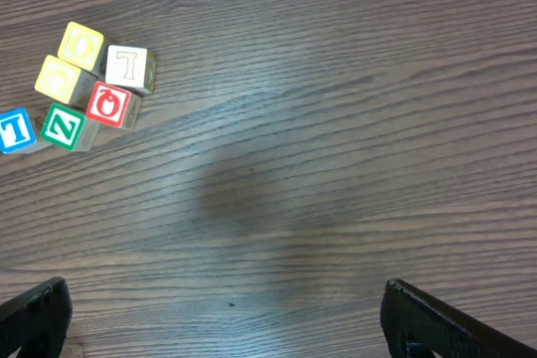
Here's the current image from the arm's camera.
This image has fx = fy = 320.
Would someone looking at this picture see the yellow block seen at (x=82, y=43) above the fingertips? Yes.
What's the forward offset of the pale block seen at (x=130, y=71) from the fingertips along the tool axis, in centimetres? 18.6 centimetres.
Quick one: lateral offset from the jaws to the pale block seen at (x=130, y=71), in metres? Left 0.073 metres.
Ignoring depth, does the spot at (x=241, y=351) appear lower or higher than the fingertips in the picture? Lower.
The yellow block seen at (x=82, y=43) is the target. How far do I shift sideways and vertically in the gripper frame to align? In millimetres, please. Left 110 millimetres and up 63 millimetres.
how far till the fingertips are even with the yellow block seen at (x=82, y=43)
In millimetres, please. 194 millimetres.
